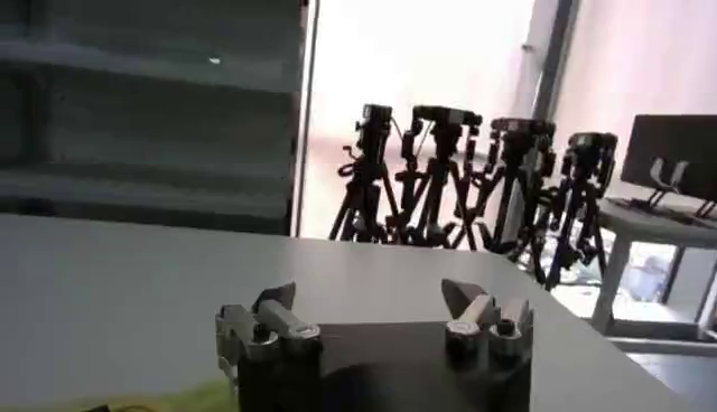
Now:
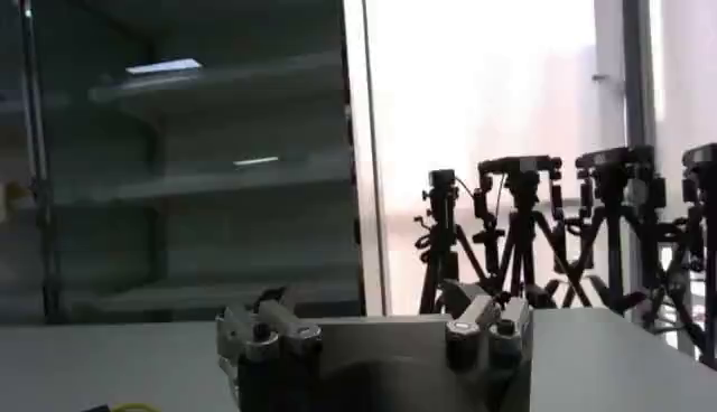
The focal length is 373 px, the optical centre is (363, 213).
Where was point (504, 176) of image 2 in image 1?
[432, 123]
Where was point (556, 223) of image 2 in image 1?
[464, 173]
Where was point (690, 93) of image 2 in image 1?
[589, 82]
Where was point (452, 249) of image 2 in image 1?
[375, 182]
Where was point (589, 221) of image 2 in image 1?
[490, 176]
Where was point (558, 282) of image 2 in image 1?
[454, 225]
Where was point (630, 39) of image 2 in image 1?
[560, 18]
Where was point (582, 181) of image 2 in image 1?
[492, 141]
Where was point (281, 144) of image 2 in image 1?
[209, 35]
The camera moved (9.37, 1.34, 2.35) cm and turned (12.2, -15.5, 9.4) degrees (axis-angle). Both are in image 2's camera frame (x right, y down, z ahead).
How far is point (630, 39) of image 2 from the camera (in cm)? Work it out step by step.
In image 1: (560, 18)
Lens distortion: small
With the camera's turn undone = (560, 18) rotated by (-12.2, 15.5, -9.4) degrees = (649, 46)
Parallax in x = 649 − 630 = 19 px
Pixels from centre = 649 − 363 = 286 px
Depth = (focal length × move right − pixels from centre × move ahead) / parallax = (373 × 9.37 − 286 × 2.35) / 19 = (3495.01 − 672.1) / 19 = 2822.91 / 19 = 148.6 cm
